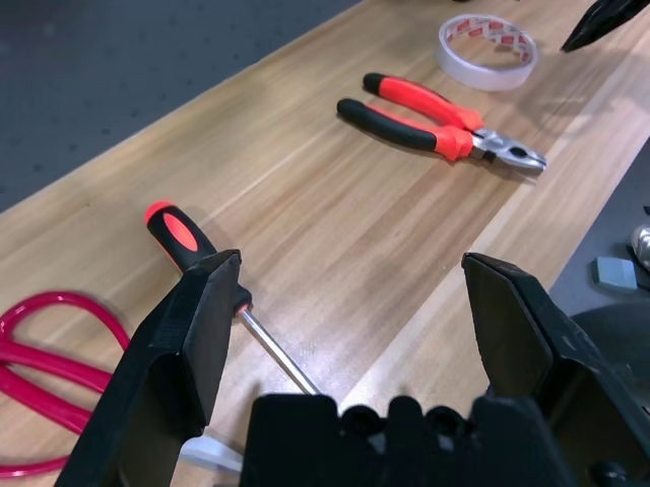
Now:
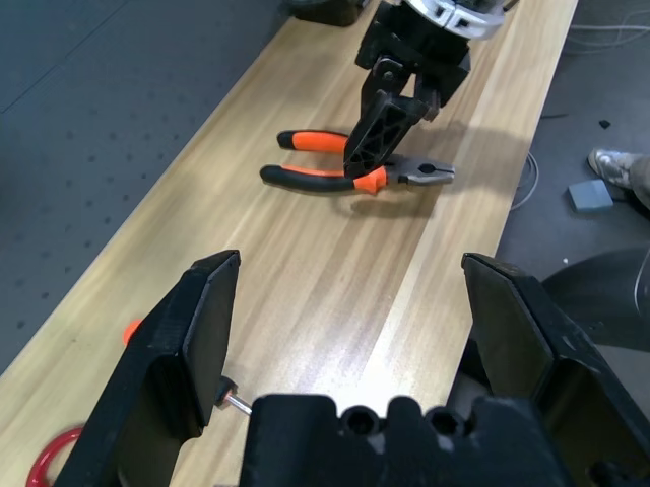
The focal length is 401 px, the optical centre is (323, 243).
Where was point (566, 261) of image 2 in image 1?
hidden
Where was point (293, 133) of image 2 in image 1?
[382, 77]
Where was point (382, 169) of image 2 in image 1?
[470, 138]
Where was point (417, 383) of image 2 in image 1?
[453, 365]
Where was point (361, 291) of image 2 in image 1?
[414, 252]
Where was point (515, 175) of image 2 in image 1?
[606, 190]
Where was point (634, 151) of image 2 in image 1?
out of view
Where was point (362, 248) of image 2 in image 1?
[426, 210]
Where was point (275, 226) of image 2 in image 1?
[338, 161]
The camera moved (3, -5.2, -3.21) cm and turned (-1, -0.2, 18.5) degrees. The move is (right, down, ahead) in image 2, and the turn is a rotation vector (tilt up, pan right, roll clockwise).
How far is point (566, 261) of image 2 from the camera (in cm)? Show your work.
Match in image 1: hidden, so can't triangulate
Depth by eye ≈ 88.5 cm
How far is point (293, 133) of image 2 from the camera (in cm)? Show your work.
Match in image 1: (382, 77)
Lens distortion: small
With the camera's turn undone = (382, 77) rotated by (1, 0.2, -18.5) degrees = (327, 58)
Shift in y = 58 - 133 = -75 px
Pixels from centre = 58 - 243 = -185 px
Depth = (focal length * move down - pixels from centre * move ahead) / shift = (401 * (-5.2) - (-185) * (-3.21)) / (-75) = (-2085.2 - 593.85) / (-75) = -2679.05 / (-75) = 35.7 cm
